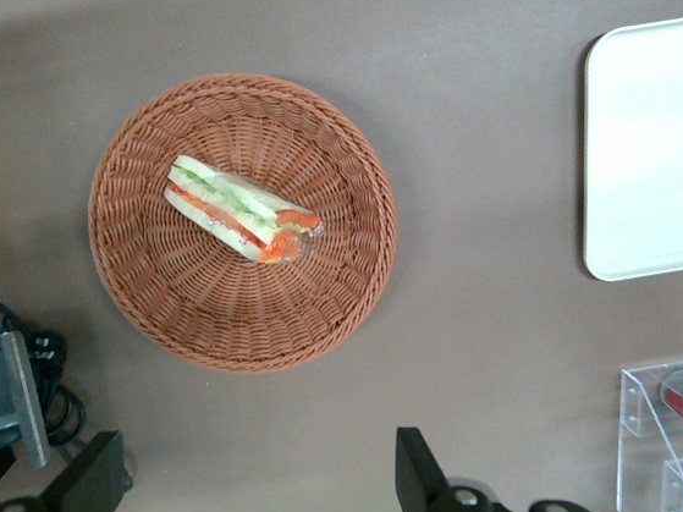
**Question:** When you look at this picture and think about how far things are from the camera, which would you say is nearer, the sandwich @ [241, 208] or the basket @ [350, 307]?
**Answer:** The sandwich.

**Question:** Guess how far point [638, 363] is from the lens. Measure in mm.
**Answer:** Around 589 mm.

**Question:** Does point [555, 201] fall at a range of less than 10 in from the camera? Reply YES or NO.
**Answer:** NO.

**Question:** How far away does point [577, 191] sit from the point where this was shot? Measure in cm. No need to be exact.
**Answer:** Around 52 cm.

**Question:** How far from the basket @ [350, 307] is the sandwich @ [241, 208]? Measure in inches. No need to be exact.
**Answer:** Around 6 in.

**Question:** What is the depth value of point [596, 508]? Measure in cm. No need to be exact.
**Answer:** Around 65 cm.

